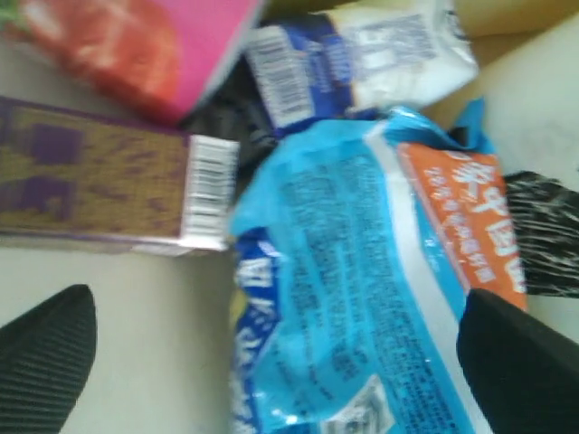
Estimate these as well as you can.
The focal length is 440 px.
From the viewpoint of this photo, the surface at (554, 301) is 7.2 in away.
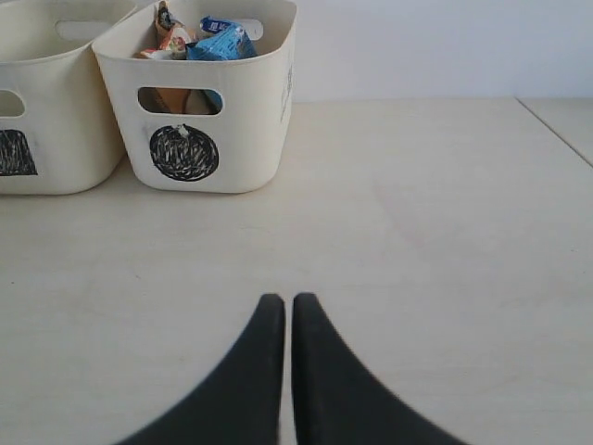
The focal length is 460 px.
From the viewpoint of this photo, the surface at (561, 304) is 13.9 in away.
